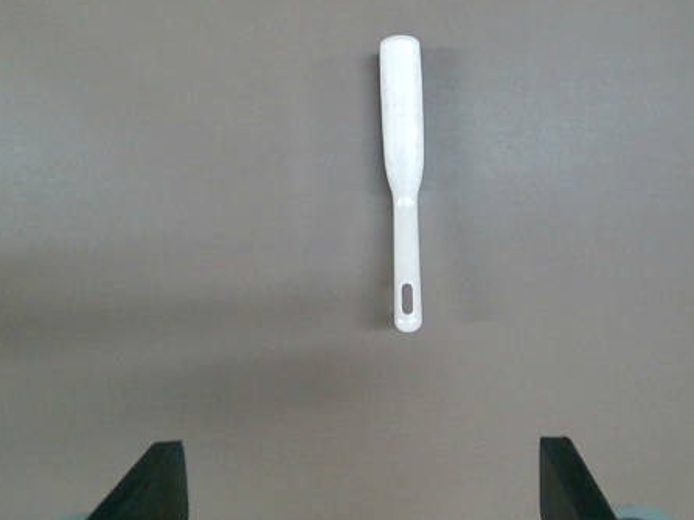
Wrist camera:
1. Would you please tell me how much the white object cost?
Can't tell from the photo
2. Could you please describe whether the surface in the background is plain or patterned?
The surface is plain grey, with no bold pattern, only soft shadows and light.
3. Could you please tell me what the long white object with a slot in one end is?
A white plastic handled tool
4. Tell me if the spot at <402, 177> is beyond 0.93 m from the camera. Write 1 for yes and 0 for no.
0
